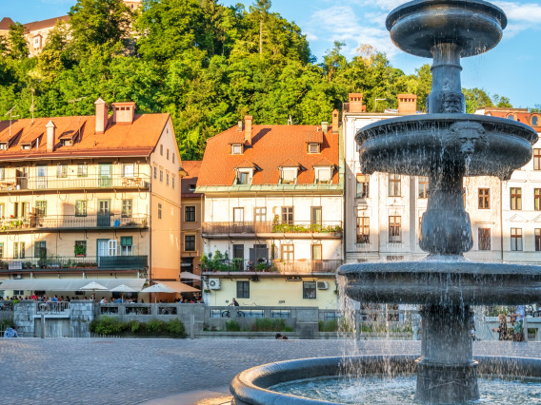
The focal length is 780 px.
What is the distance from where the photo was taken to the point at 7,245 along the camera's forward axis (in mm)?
50790

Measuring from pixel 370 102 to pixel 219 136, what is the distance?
16.5 metres

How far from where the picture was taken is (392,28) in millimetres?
10339

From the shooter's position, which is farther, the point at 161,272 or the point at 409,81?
the point at 409,81

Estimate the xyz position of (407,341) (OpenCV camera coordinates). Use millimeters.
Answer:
(4673, 4769, 26628)

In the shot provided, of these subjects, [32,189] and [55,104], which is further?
[55,104]

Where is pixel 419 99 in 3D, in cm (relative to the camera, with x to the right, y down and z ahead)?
(1292, -896, 6752)

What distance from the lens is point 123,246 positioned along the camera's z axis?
49.1 metres

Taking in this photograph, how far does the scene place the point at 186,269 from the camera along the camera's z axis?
59.0 meters

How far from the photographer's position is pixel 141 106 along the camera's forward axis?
65366 mm

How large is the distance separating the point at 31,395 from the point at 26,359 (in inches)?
227

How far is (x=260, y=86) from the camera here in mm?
66254

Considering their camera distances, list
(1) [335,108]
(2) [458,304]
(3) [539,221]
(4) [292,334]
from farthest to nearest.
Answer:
(1) [335,108] > (3) [539,221] > (4) [292,334] > (2) [458,304]

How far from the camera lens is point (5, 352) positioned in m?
19.3

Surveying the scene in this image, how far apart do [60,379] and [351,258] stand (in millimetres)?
33414

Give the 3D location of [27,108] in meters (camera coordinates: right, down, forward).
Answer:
(-21.54, -8.31, 68.92)

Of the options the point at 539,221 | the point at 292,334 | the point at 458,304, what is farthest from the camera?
the point at 539,221

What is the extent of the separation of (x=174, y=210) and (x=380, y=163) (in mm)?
46846

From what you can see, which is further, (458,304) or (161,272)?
(161,272)

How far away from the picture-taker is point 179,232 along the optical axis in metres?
57.7

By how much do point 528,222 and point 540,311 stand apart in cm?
1429

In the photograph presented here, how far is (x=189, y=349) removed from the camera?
2096 cm

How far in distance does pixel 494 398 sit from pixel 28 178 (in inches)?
1784
